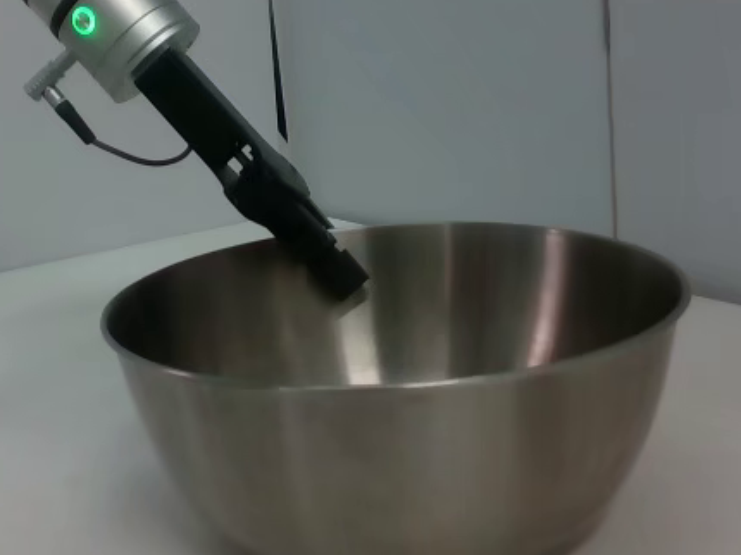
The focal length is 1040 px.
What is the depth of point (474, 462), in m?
0.363
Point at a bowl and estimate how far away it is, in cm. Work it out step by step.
Position in the image: (443, 428)
Opposite edges: (136, 403), (657, 403)
Apparent span = 657 − 136 = 521 px
True span ≈ 19.5 cm
Depth = focal length × true span / apparent span = 1040 × 19.5 / 521 = 38.9 cm
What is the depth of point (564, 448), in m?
0.364
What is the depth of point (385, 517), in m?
0.373
